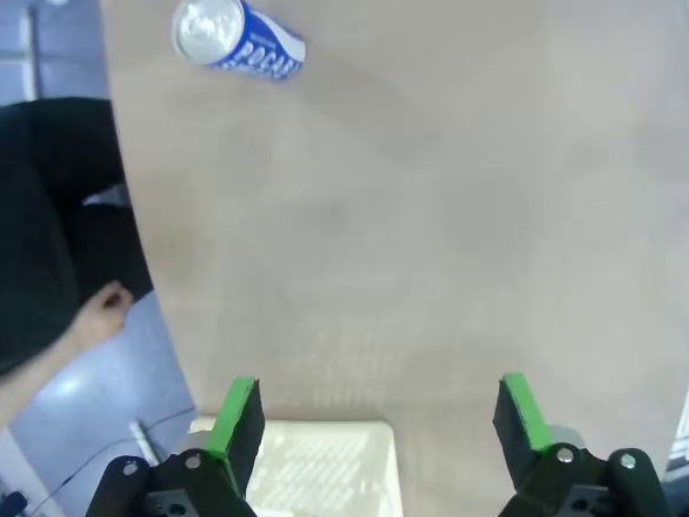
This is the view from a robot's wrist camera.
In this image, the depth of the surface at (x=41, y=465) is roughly 2.164 meters.
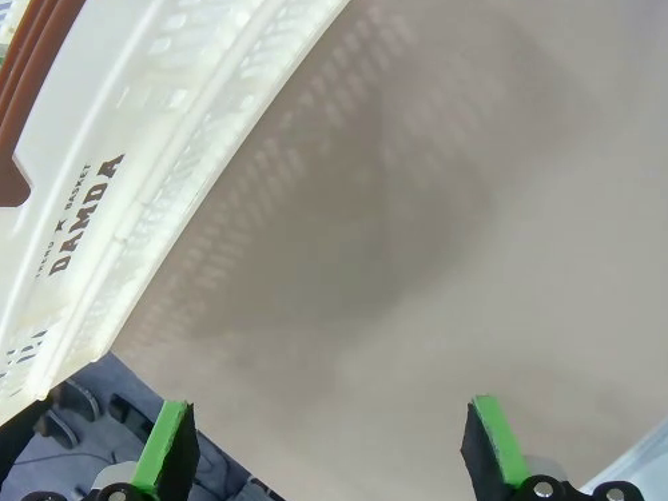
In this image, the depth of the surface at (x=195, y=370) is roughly 0.366 meters.
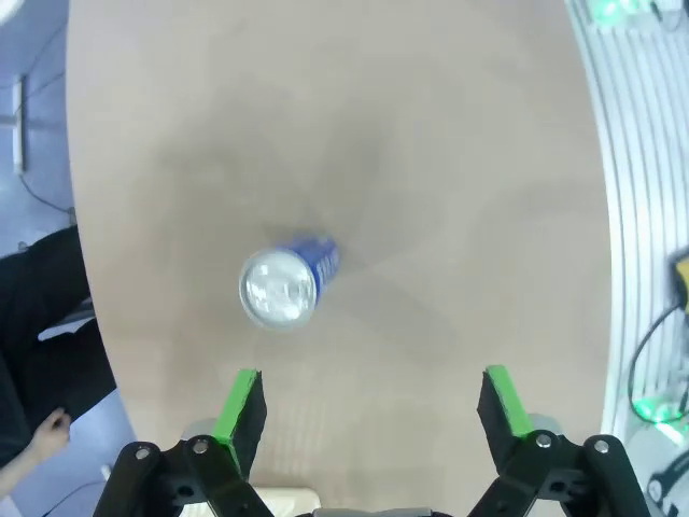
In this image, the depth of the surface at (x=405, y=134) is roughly 0.347 meters.
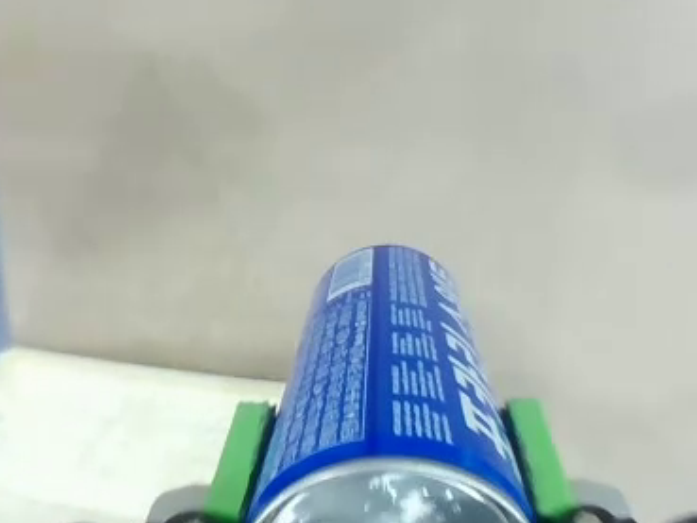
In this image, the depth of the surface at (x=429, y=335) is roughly 0.145 meters.
